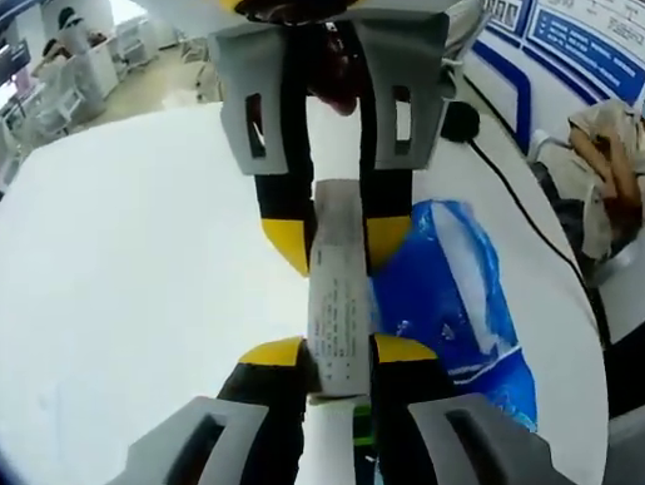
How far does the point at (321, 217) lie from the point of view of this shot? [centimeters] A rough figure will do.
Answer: The camera is 15 centimeters from the point at (321, 217).
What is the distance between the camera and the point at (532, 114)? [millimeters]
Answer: 1297 millimeters.
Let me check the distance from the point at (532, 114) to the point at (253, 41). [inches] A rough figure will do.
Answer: They're about 85 inches apart.
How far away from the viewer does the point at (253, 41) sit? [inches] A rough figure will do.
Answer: 3 inches from the camera.
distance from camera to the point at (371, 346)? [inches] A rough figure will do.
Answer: Approximately 4 inches.
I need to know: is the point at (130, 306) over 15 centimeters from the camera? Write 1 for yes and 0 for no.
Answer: 1
